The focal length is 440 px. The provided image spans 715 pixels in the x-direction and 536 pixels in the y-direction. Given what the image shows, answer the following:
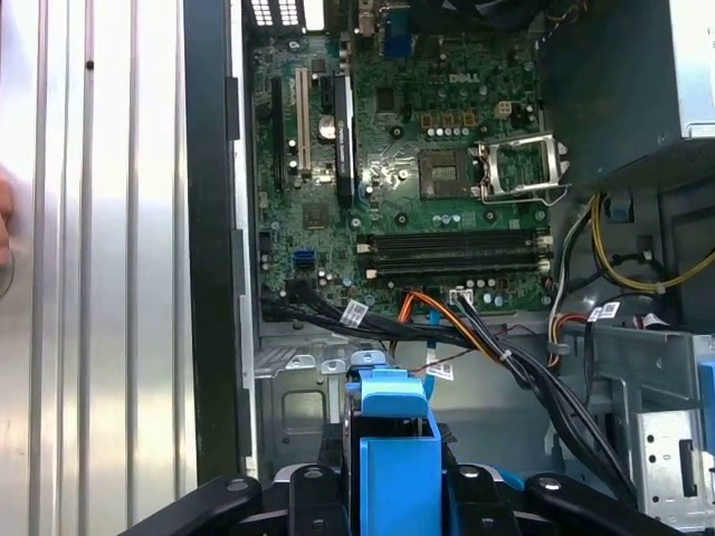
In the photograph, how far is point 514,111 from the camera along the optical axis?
0.38m

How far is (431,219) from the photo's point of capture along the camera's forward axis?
1.234 feet

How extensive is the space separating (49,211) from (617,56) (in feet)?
1.51

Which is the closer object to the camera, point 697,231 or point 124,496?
point 697,231

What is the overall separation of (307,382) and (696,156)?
1.062 ft

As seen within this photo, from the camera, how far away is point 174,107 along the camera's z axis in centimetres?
39.3

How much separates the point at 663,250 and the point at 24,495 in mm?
590

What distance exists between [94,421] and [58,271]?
0.13 metres

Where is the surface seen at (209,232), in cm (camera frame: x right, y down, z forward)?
(-6.9, -2.0, 21.0)

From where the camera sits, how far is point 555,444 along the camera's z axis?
1.088 ft

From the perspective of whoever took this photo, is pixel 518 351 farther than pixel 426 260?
No

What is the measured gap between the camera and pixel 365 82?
38.2cm

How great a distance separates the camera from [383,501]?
0.12m

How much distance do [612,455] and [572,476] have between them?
11.5 centimetres

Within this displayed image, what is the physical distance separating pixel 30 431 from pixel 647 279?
1.795 feet

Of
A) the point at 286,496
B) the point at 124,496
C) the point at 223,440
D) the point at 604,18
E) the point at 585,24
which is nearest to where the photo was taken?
the point at 286,496

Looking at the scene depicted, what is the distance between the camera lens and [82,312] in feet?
1.25

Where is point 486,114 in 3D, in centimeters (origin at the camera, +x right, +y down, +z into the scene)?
(11.3, -13.9, 38.1)

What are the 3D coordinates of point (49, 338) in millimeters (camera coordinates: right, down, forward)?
(-264, 56, 378)

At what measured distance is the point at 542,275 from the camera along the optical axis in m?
0.38

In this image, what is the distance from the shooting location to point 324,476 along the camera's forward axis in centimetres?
11.7

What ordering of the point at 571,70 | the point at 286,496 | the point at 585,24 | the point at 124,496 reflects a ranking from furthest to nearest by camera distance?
the point at 124,496 → the point at 571,70 → the point at 585,24 → the point at 286,496

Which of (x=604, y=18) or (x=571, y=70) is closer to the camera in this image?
(x=604, y=18)
